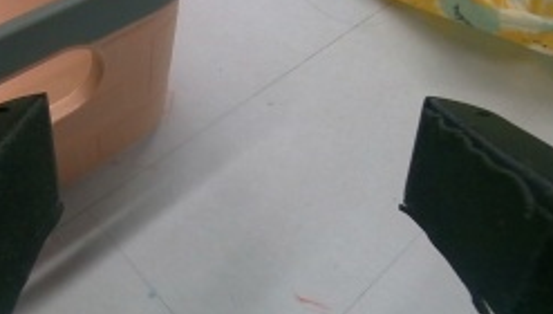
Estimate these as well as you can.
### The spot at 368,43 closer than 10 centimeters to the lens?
no

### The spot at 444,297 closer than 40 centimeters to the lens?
yes

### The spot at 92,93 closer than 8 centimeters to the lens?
no

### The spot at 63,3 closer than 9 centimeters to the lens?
no

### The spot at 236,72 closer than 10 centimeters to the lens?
no

